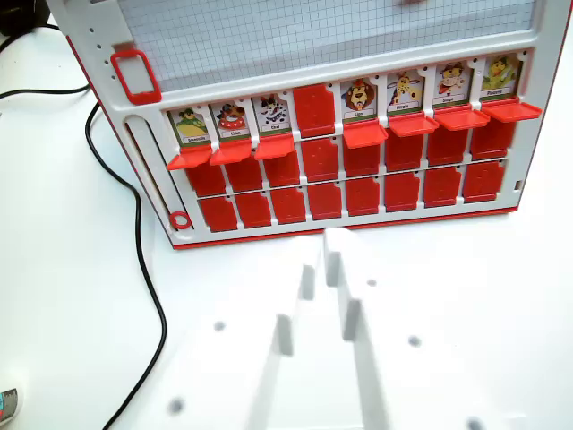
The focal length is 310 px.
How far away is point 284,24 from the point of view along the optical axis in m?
0.19

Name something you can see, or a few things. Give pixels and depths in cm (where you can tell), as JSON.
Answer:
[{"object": "grid-patterned sheet", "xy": [322, 31], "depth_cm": 19.4}, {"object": "white counter", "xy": [63, 296], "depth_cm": 30.4}, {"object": "black cable", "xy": [138, 233]}]

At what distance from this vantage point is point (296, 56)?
203mm

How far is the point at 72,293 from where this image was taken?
0.30 metres

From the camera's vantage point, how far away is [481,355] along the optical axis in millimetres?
242

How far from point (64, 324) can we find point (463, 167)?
381mm

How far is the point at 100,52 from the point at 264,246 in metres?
0.19

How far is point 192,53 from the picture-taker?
20.4cm

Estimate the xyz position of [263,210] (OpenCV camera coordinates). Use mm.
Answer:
(-21, 7, 270)

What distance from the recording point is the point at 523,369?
23.6cm

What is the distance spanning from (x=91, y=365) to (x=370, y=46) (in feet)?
1.14

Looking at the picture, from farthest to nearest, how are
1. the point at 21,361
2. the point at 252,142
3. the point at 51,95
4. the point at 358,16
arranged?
the point at 51,95 → the point at 21,361 → the point at 252,142 → the point at 358,16

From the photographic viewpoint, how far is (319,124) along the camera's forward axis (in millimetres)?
227

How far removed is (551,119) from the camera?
11.16 inches

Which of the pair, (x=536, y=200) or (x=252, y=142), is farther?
(x=536, y=200)

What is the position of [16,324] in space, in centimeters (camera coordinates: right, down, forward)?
(-26.5, 11.9, 30.0)

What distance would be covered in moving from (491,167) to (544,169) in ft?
0.24

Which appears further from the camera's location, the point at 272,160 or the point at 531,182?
the point at 531,182
